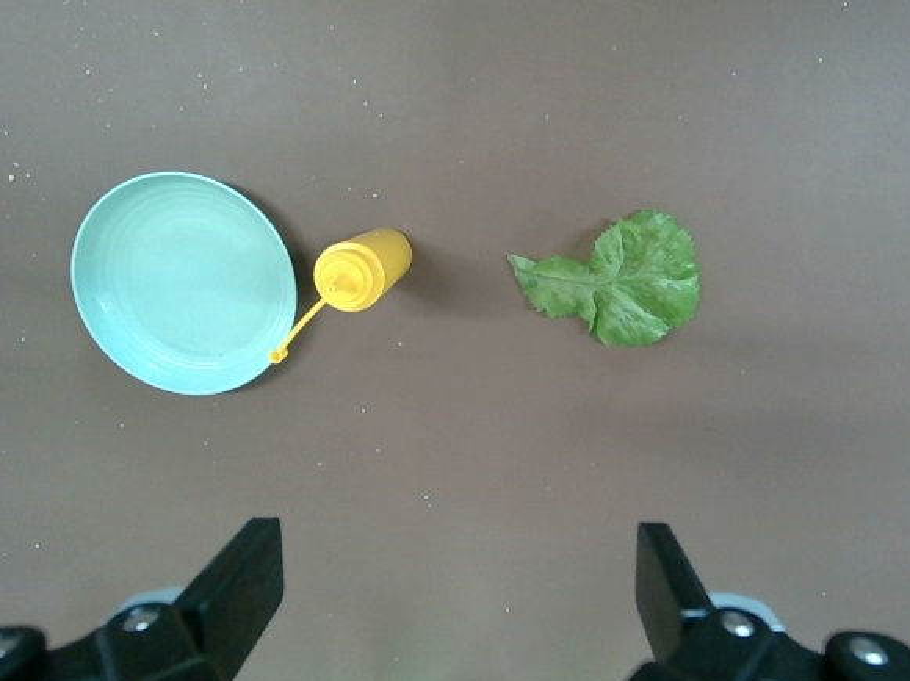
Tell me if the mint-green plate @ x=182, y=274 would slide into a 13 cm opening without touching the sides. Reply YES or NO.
NO

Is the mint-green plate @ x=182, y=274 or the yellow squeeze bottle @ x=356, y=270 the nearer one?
The yellow squeeze bottle, by the look of it.

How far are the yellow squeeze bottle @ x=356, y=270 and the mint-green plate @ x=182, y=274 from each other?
It's about 24.6 cm.

